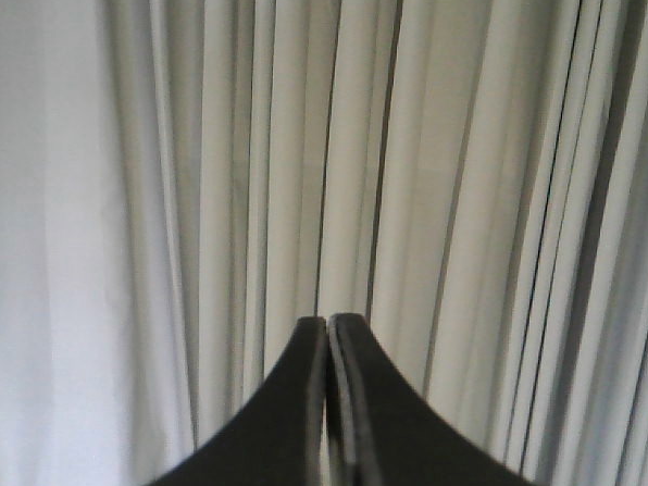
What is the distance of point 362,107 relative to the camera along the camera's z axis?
94.0cm

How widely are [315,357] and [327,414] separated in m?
0.01

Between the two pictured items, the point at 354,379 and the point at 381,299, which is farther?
the point at 381,299

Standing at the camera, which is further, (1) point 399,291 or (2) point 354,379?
(1) point 399,291

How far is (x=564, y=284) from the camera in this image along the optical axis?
3.359 feet

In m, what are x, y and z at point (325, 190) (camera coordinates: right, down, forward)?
(0.004, -0.100, 1.023)

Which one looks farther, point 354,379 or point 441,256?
point 441,256

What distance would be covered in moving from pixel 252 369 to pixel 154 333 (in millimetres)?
213

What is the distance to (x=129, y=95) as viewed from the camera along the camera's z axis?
0.94 meters

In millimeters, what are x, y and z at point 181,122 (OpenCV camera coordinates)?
(-263, -223, 989)

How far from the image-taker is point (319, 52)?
0.93 m

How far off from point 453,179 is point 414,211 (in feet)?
0.31

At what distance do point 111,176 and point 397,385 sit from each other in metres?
0.97

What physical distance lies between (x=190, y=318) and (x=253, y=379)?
18.6 cm

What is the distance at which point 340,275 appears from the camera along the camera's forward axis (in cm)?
108.0

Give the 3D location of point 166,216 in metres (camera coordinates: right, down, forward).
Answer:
(-0.302, -0.051, 1.041)

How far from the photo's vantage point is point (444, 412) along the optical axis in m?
1.16

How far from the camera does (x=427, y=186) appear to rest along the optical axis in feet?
3.37

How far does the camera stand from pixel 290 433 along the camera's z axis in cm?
7.0

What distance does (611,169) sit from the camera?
953 millimetres

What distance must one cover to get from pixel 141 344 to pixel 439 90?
74.8 cm
